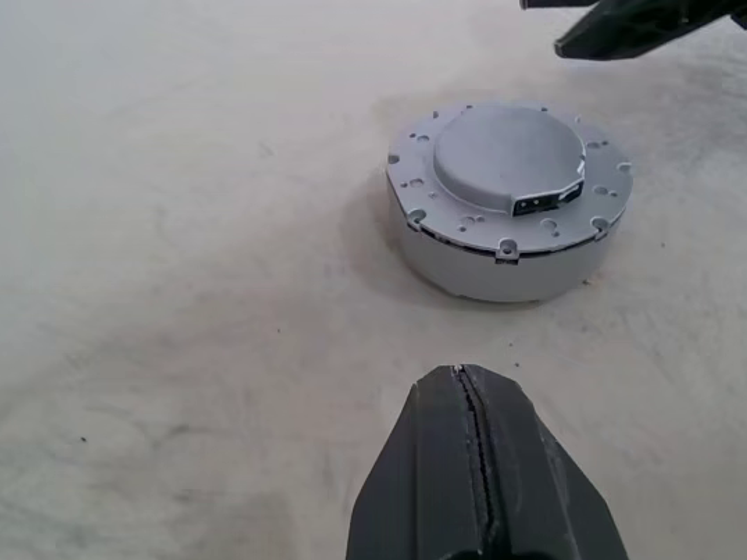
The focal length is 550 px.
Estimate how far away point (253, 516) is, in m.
0.170
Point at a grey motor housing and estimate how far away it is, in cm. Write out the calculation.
Location: (511, 193)
Edges: (390, 202), (626, 202)
Size in the image = 626 − 390 = 236 px
Actual size ≈ 8.8 cm
Distance = focal length × actual size / size in the image = 550 × 8.8 / 236 = 20.5 cm
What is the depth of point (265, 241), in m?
0.241
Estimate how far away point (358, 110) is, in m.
0.292
